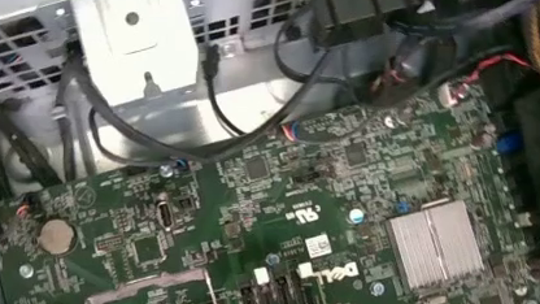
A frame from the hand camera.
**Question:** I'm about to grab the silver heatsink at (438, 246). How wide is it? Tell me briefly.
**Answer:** 0.044 metres, roughly.

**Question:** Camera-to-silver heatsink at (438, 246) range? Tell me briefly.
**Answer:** It's 0.289 metres away.

